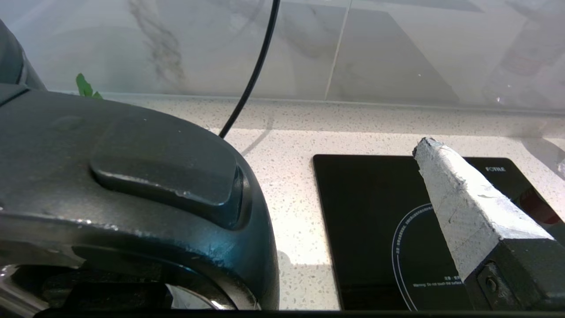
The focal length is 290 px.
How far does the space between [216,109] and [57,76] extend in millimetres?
197

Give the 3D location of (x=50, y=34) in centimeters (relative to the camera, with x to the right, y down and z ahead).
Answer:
(-26.1, -14.5, 31.7)

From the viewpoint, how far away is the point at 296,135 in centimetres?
41.8

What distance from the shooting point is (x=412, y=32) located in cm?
35.5

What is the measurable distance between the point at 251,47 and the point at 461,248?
32.2 centimetres

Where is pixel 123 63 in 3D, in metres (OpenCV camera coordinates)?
(-0.194, -0.122, 0.344)

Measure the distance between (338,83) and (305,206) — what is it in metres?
0.179

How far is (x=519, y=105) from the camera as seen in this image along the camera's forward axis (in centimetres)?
45.8

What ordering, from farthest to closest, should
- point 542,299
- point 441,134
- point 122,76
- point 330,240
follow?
point 441,134
point 122,76
point 330,240
point 542,299

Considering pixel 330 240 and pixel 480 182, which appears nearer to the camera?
pixel 480 182

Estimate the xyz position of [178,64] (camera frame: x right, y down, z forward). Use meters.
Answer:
(-0.131, -0.123, 0.354)

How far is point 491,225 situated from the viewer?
0.261 feet

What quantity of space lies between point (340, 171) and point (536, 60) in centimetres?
32.4

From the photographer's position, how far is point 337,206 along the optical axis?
0.340 m

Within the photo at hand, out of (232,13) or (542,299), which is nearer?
(542,299)

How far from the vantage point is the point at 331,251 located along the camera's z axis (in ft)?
0.986

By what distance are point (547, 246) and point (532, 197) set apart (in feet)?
1.384

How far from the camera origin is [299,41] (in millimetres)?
349

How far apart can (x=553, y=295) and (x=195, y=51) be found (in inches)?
14.45

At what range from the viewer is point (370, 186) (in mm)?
367

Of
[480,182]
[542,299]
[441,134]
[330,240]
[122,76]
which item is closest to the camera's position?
[542,299]

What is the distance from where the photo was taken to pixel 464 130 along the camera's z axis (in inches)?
18.23

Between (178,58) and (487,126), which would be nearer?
(178,58)
